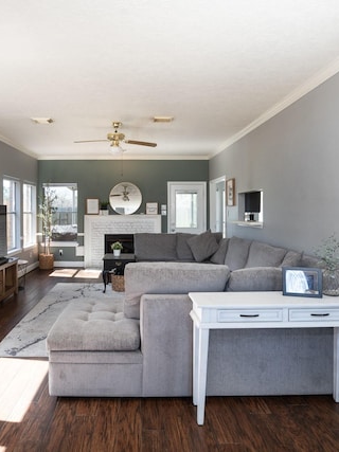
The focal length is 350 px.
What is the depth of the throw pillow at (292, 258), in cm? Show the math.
Edge pixels: (282, 259), (302, 259)
True span ≈ 17.7 cm
Span in the image = 302 − 282 = 20 px
Depth = focal length × true span ÷ span in the image = 350 × 17.7 ÷ 20 = 309.8 cm
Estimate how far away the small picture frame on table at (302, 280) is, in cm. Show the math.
Edge pixels: (282, 282), (322, 282)
True span ≈ 25.5 cm
Span in the image = 322 − 282 = 40 px
Depth = focal length × true span ÷ span in the image = 350 × 25.5 ÷ 40 = 223.1 cm
